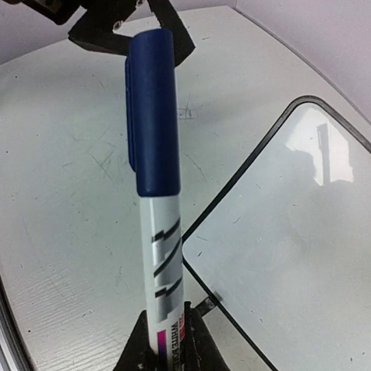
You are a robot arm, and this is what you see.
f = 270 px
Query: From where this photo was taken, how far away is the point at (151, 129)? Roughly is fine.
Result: Approx. 6 centimetres.
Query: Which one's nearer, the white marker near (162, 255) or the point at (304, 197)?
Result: The white marker near (162, 255).
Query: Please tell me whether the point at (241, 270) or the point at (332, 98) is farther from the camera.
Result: The point at (332, 98).
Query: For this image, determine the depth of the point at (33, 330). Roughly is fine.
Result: Approx. 24 centimetres.
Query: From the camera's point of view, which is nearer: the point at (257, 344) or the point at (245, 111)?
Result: The point at (257, 344).
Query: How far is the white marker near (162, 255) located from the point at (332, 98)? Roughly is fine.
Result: Approx. 58 centimetres.
